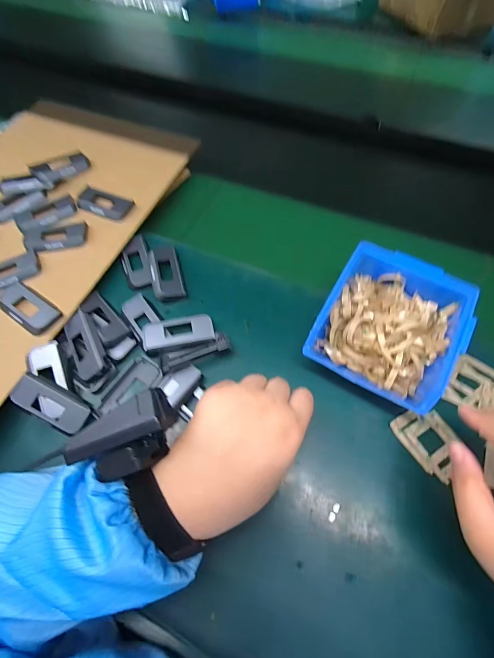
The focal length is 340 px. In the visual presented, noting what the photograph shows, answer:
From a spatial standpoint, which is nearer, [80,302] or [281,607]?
[281,607]

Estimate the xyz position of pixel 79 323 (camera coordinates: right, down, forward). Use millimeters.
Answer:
(-180, -6, 362)

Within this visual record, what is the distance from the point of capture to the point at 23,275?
0.38m

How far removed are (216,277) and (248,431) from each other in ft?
0.74

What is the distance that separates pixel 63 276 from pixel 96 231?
0.07 m

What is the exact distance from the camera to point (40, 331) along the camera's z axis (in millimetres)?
358

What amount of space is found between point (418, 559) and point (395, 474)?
0.216 feet

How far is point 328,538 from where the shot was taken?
0.29 meters

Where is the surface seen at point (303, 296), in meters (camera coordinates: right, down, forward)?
(0.064, -0.036, 0.381)

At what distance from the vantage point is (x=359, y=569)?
0.918 feet

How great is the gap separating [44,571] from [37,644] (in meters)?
0.06

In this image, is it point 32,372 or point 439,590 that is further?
point 32,372

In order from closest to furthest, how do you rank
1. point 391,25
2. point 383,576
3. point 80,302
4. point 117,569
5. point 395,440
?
point 117,569
point 383,576
point 395,440
point 80,302
point 391,25

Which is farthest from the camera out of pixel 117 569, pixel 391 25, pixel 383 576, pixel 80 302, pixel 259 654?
pixel 391 25

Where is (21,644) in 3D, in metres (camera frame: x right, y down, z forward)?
(-0.139, 0.195, 0.208)

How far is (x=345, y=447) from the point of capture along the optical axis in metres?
0.32

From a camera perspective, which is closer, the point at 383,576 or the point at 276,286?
the point at 383,576

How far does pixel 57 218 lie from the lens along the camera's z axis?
0.43m

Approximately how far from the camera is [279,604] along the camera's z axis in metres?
0.27

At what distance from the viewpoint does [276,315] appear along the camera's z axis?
0.38m

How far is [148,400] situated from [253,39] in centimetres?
90.5

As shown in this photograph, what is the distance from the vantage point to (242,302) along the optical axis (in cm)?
39.1

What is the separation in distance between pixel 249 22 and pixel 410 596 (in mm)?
1036
